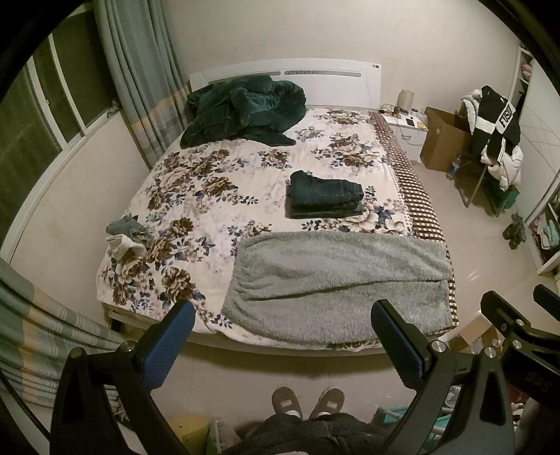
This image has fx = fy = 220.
can see the floral bed	yes
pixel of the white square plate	no white square plate visible
